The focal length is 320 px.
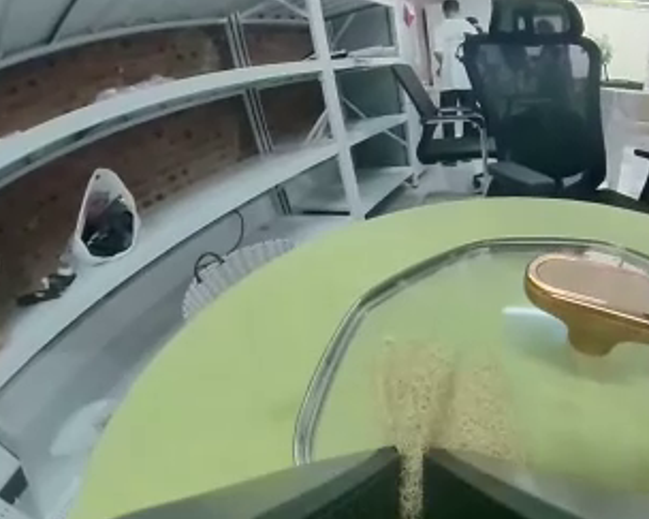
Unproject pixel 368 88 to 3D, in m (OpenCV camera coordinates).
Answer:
(0.320, -1.458, 2.598)

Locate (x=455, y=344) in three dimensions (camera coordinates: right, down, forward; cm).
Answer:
(8.3, 5.5, 19.0)

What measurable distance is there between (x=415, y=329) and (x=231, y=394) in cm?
13.4

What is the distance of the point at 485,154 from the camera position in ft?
5.639

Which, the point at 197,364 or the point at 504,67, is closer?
the point at 197,364

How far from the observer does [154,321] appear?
1526 mm

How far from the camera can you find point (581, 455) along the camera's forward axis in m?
0.104

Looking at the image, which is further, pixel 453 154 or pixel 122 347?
pixel 453 154

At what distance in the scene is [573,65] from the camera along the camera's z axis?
32.12 inches

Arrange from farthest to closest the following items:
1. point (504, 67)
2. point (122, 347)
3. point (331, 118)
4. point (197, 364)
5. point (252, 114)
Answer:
point (252, 114) → point (331, 118) → point (122, 347) → point (504, 67) → point (197, 364)

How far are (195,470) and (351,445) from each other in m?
0.095

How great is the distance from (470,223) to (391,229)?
3.49 inches

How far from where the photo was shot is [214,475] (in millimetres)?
161

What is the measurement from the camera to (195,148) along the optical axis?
1821 millimetres

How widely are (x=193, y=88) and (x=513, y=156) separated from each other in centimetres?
111.2

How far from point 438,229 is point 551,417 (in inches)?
9.28

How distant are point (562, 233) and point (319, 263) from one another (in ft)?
0.822

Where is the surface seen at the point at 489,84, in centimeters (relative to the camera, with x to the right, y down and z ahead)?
(51.2, -59.6, 90.9)

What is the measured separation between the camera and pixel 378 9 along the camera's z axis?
87.32 inches

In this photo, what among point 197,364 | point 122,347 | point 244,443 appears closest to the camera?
point 244,443

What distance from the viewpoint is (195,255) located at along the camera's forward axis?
1826 millimetres

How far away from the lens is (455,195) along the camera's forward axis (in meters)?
2.383

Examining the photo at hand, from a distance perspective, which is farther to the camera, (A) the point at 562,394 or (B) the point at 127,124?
(B) the point at 127,124
